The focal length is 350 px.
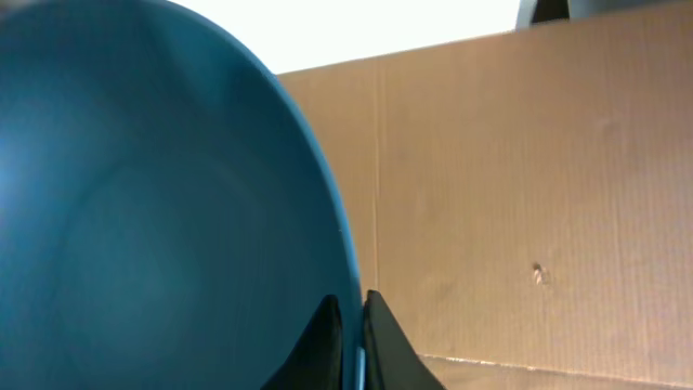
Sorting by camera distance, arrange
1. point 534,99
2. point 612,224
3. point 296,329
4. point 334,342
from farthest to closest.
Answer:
point 534,99 → point 612,224 → point 296,329 → point 334,342

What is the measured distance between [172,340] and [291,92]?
460 millimetres

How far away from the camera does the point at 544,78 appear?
41.0 centimetres

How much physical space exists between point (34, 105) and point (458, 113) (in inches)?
16.32

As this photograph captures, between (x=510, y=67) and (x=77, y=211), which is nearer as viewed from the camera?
(x=77, y=211)

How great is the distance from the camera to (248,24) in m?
0.416

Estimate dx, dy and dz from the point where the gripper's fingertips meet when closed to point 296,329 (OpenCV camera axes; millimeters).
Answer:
(-17, 15, 33)

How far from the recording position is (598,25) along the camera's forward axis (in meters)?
0.391

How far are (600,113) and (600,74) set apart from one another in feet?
0.145

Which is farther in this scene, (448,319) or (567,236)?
(448,319)

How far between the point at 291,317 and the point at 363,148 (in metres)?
0.384

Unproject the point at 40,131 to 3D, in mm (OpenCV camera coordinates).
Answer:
(-124, -25, 142)

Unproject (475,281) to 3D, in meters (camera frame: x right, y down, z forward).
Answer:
(0.162, 0.107, 0.427)

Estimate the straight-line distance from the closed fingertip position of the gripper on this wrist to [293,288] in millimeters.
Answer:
38

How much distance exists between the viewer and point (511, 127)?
421mm

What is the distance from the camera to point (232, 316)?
0.437ft

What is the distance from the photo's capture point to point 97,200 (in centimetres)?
14.4

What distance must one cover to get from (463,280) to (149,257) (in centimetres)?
37.8

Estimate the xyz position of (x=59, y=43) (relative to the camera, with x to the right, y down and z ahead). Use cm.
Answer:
(-11.0, -5.8, 13.5)

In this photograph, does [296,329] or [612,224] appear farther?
[612,224]

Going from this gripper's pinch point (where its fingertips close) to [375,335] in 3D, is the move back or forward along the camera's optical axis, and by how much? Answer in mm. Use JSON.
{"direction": "back", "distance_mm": 23}

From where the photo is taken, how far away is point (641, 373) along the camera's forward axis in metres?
0.360

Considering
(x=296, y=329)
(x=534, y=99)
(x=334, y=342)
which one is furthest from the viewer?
(x=534, y=99)

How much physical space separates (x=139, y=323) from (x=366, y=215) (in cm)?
36.6

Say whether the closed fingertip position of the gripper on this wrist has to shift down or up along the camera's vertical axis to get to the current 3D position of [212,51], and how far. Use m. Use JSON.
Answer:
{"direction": "up", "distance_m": 0.084}

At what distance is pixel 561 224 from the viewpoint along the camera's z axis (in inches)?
15.54

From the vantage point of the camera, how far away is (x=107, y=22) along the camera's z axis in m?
0.129
